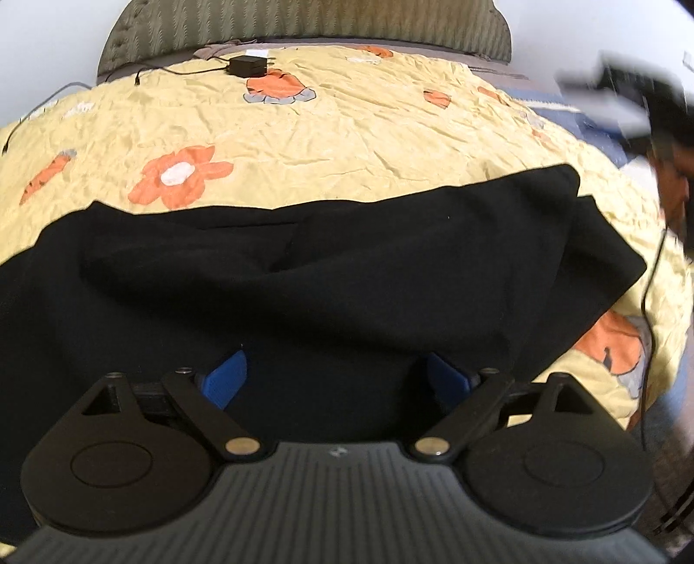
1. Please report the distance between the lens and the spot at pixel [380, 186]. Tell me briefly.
The spot at pixel [380, 186] has a depth from the camera of 270 mm.
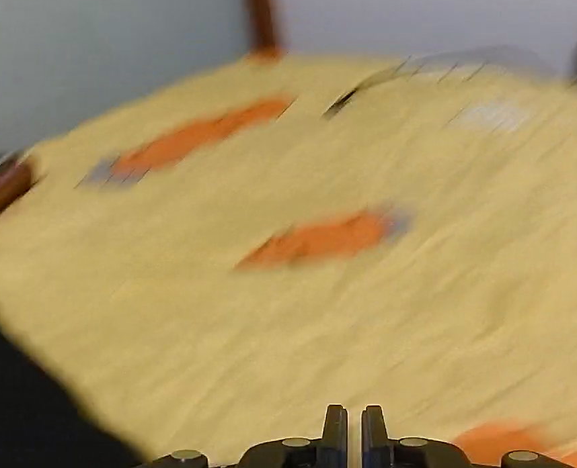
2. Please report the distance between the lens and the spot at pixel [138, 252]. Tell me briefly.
The spot at pixel [138, 252] has a depth from the camera of 329 mm.
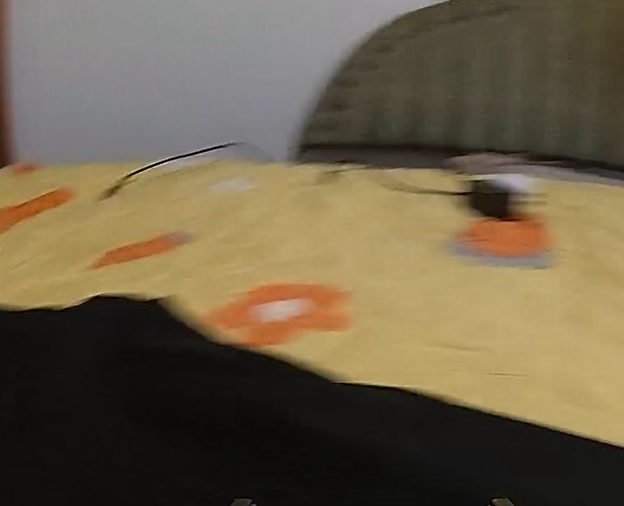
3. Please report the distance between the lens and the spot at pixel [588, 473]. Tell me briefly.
The spot at pixel [588, 473] has a depth from the camera of 253 mm.
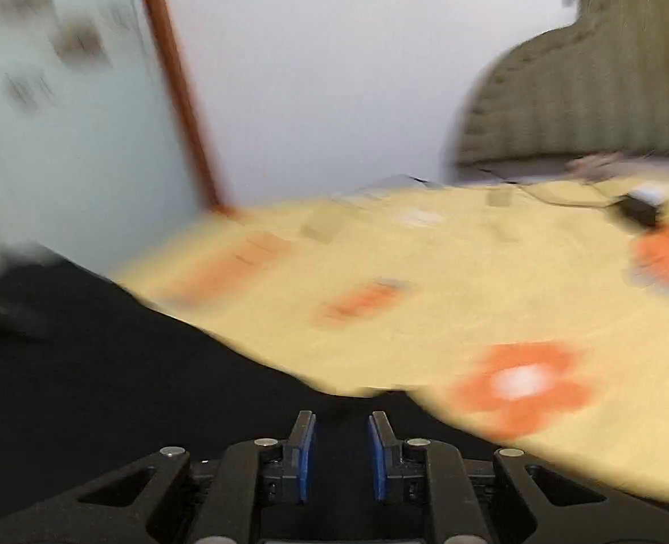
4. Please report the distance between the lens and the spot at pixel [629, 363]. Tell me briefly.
The spot at pixel [629, 363] has a depth from the camera of 231 mm.
